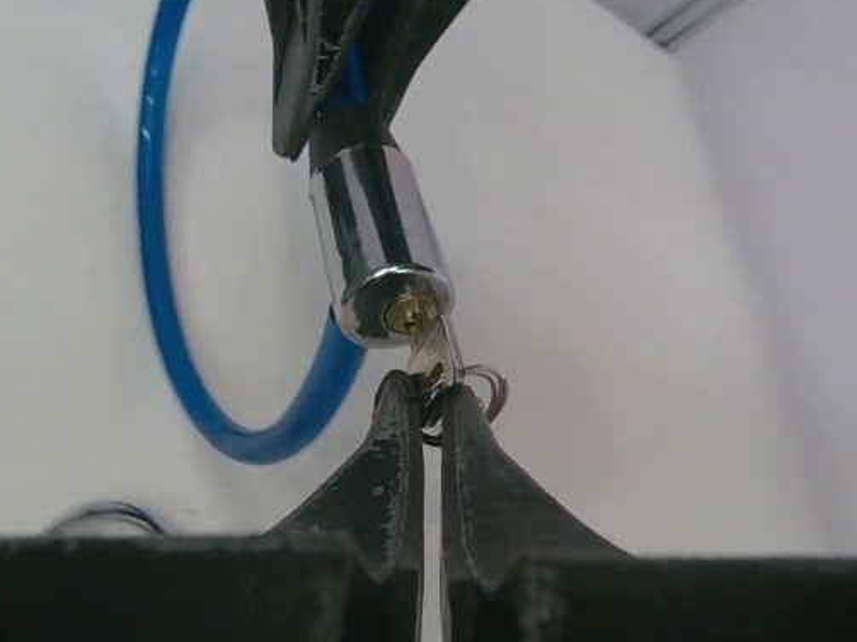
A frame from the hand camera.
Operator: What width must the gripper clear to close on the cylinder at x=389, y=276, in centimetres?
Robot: about 2.3 cm
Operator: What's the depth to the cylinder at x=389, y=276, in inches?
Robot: about 5.6 in
